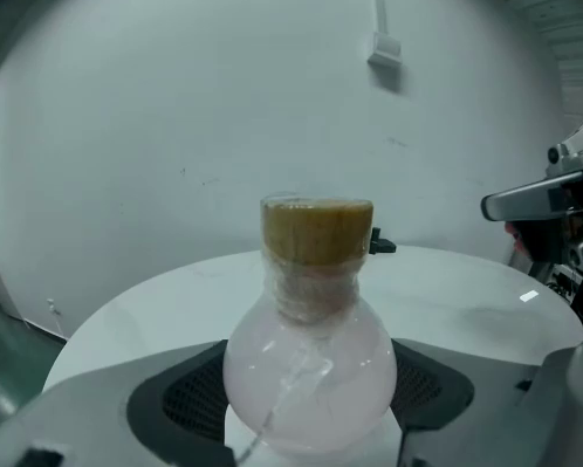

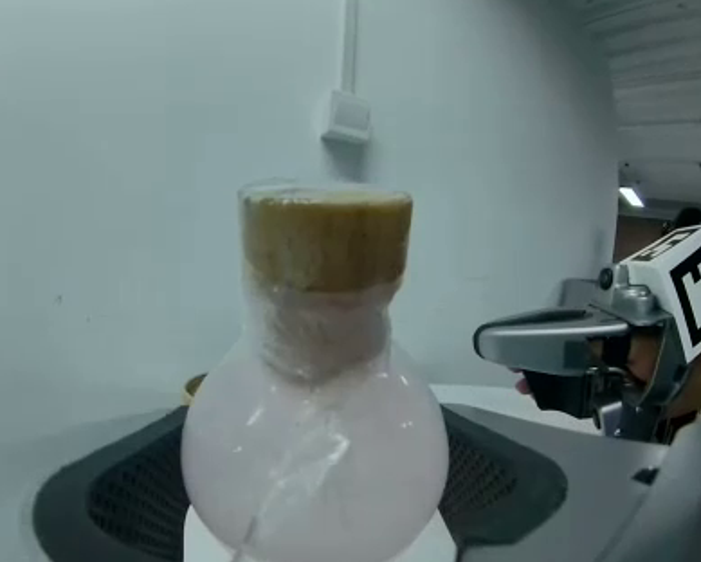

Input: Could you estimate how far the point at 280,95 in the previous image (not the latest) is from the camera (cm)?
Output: approx. 39.3 cm
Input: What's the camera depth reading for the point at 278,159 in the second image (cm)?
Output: approx. 45.5 cm
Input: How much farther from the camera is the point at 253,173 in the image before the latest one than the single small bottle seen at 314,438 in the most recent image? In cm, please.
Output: 39.7 cm
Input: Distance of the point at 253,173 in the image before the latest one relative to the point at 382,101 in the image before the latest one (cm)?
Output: approx. 40.5 cm
